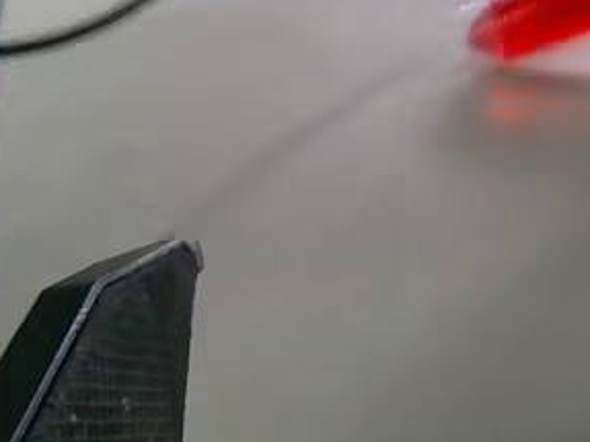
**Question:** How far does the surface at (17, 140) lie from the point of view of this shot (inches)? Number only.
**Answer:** 12.9

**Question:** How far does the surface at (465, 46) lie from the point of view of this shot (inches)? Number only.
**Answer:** 13.5

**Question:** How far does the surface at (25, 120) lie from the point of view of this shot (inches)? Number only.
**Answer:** 13.3

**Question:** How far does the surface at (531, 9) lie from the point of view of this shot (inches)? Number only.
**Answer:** 12.0

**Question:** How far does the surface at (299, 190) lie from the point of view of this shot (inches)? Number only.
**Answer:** 11.3

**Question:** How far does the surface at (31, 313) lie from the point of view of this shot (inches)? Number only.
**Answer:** 3.2

